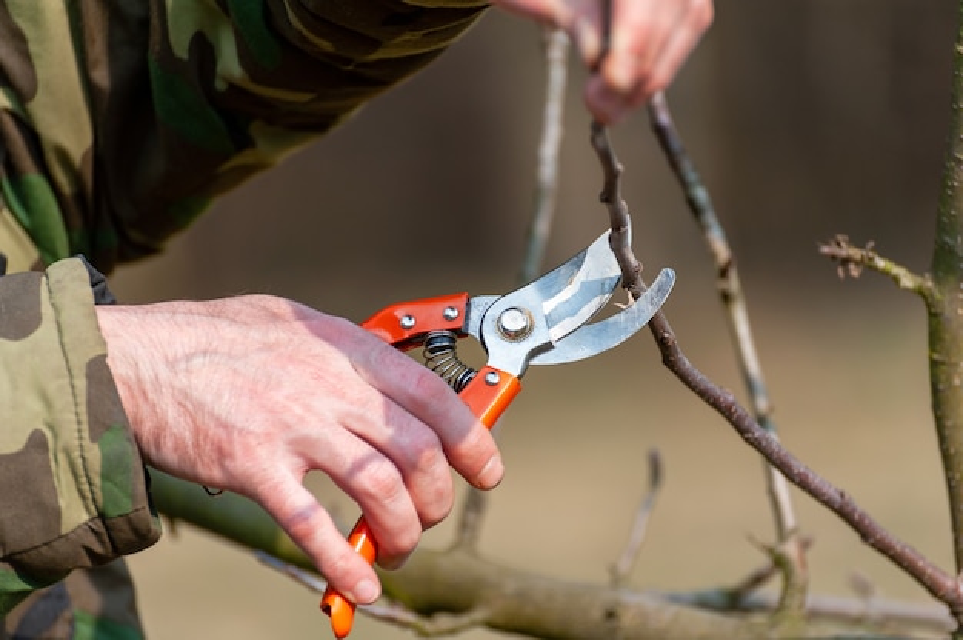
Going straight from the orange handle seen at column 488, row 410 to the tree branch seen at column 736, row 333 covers 293 mm.
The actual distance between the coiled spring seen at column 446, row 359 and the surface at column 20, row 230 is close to 276 mm.
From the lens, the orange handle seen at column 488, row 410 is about 815 mm away.
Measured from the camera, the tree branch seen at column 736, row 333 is 1077 mm away.
